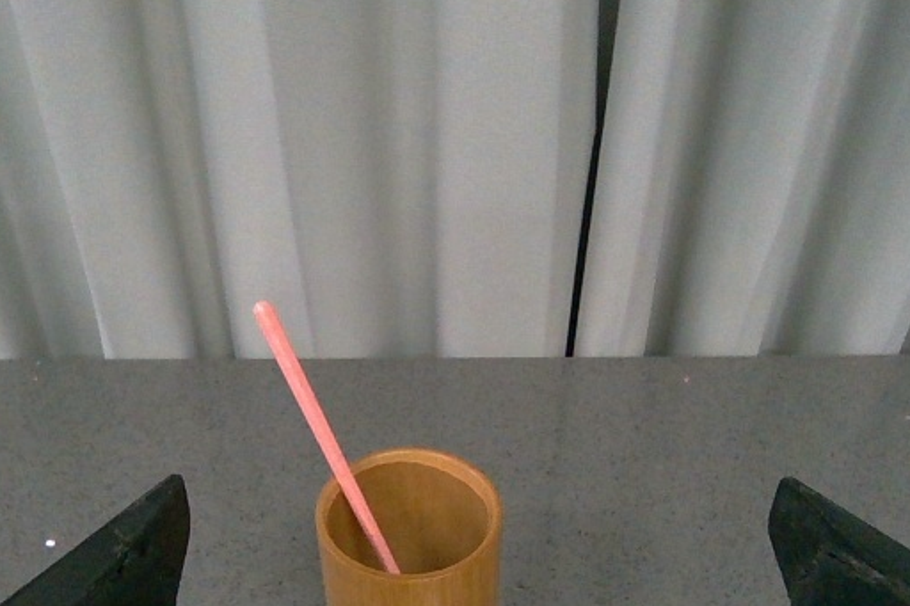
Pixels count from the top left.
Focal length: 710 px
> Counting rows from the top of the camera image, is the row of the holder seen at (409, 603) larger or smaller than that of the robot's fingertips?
larger
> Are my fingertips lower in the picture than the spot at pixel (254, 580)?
no
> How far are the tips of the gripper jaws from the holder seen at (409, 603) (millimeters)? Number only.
202
